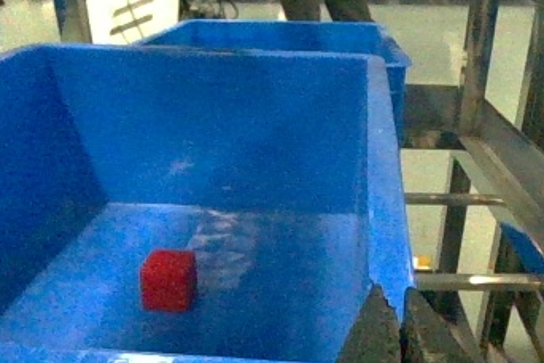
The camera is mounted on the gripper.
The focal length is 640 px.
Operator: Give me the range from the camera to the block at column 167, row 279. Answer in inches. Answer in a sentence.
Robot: From the lens, the block at column 167, row 279 is about 19.3 in away.
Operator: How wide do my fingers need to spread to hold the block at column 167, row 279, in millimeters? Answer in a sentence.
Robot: In reality, the block at column 167, row 279 is 42 mm wide.
